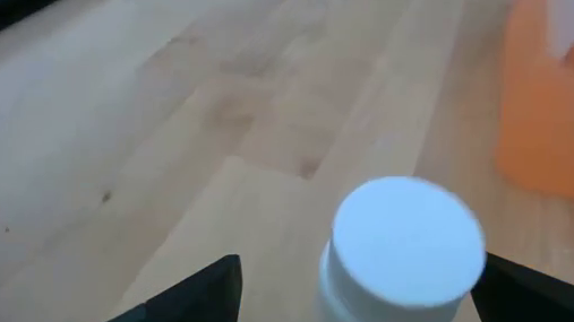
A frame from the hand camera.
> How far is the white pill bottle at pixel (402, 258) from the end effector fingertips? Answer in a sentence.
The straight-line distance between the gripper tips and the white pill bottle at pixel (402, 258) is 30 mm.
